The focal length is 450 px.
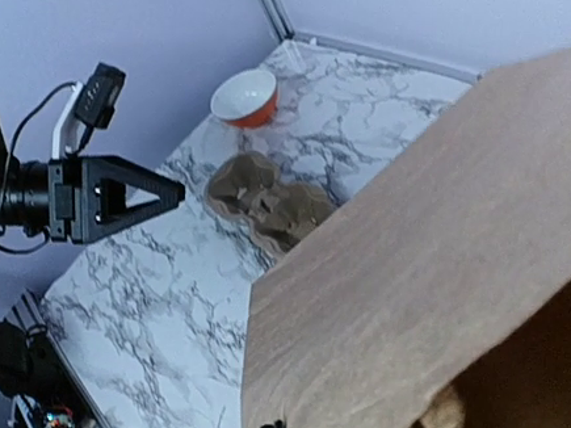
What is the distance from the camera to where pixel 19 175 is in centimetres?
33.2

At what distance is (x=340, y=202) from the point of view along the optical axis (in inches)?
23.63

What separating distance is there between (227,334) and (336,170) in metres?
0.269

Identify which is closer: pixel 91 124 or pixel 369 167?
pixel 91 124

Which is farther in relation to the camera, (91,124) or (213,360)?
(213,360)

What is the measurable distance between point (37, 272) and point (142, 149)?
0.304m

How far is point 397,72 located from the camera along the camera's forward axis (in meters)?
0.704

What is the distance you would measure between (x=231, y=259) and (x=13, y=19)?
0.485 meters

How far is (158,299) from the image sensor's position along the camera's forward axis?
61.7 cm

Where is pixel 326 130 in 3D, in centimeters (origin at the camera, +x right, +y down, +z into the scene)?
(6.2, -12.8, 68.6)

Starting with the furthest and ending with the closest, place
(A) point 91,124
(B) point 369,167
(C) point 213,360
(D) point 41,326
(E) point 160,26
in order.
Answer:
(E) point 160,26, (D) point 41,326, (B) point 369,167, (C) point 213,360, (A) point 91,124

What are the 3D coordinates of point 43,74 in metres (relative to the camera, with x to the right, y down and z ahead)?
(-0.377, -0.219, 0.618)

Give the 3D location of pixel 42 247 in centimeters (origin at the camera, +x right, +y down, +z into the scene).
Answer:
(-43.8, 6.1, 73.8)

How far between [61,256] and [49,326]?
0.498 ft

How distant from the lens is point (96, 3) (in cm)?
63.1

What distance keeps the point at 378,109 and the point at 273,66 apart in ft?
0.863

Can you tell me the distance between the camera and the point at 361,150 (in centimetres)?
63.8

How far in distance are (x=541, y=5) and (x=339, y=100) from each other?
35.0cm

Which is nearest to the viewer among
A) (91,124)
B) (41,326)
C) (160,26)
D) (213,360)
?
(91,124)

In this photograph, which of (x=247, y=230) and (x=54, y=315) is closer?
(x=247, y=230)

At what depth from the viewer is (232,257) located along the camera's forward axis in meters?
0.612

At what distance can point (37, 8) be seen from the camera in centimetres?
56.5

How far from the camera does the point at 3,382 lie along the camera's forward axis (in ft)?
1.598
